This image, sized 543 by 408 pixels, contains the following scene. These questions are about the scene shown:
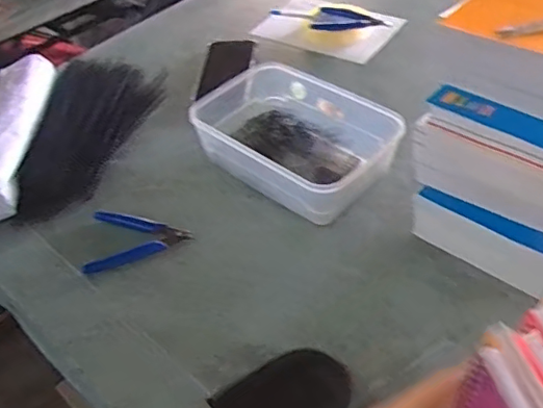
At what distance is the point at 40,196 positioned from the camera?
0.750m

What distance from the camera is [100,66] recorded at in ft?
3.205

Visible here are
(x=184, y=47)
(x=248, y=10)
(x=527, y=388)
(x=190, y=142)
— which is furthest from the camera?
(x=248, y=10)

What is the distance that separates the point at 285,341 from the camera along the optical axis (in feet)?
1.830

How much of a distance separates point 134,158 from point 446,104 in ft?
1.484

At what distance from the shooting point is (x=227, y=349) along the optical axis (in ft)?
1.850

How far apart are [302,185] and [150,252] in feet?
0.627

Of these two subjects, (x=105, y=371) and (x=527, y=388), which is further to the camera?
(x=105, y=371)

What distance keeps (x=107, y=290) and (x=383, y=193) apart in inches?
13.19

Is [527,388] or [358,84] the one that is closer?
[527,388]

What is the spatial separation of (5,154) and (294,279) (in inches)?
17.01

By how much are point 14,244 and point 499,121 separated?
22.75 inches

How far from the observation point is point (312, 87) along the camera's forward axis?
2.535ft

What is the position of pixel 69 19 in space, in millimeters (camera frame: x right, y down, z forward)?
(-613, -559, 1774)

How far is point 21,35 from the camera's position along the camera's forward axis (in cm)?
170.3

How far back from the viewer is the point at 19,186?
2.433 feet

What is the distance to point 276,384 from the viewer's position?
50.9 cm

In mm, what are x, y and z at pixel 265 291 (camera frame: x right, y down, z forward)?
(-6, 90, 601)

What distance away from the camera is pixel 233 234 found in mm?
662

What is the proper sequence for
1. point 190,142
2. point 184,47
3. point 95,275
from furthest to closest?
point 184,47 → point 190,142 → point 95,275

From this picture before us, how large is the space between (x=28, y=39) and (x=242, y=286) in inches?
57.34

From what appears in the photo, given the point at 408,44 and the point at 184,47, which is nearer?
the point at 408,44

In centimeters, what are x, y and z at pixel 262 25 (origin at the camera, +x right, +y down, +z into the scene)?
(-1.5, -30.9, 101.9)
